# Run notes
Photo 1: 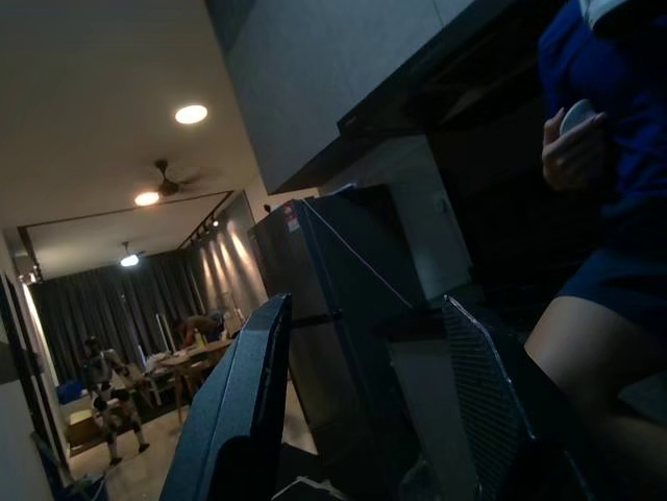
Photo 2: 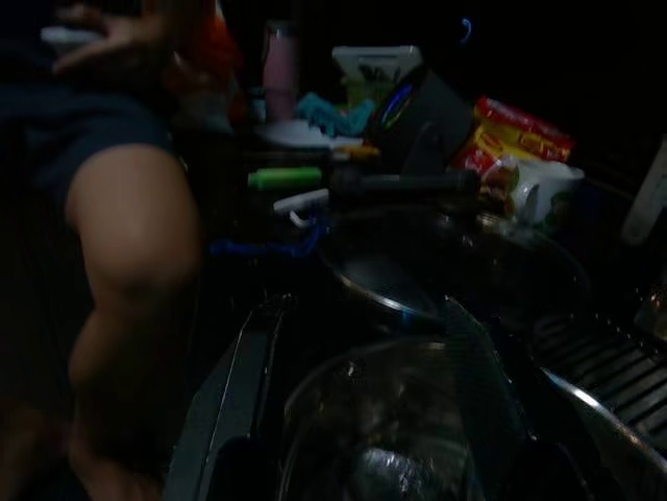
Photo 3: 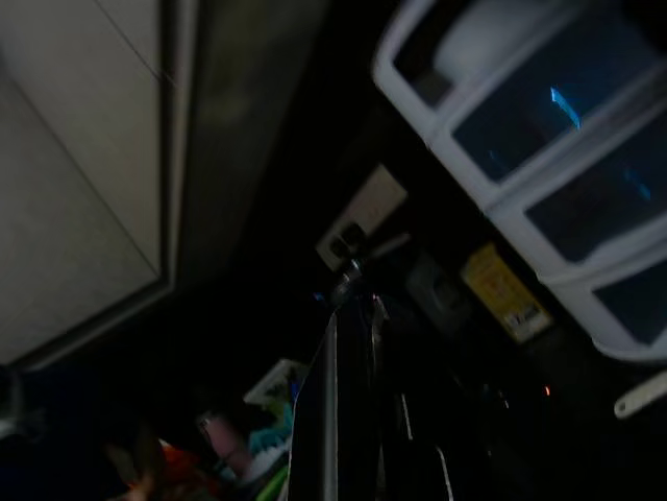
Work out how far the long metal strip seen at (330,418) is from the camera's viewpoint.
roughly 6.8 centimeters
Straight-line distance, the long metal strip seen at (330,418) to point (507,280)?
roughly 54.1 centimeters
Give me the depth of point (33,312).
roughly 88.6 centimeters
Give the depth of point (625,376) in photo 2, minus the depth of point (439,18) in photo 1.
-78.2 centimeters
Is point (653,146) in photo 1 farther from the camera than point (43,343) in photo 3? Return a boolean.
false
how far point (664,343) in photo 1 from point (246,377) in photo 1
roughly 67.6 centimeters
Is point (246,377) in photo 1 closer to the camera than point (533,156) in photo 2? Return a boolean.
true
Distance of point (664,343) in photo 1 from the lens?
roughly 56.0 centimeters
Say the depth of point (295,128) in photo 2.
roughly 86.7 centimeters
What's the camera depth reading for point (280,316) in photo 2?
roughly 9.1 centimeters
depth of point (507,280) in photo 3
roughly 55.7 centimeters
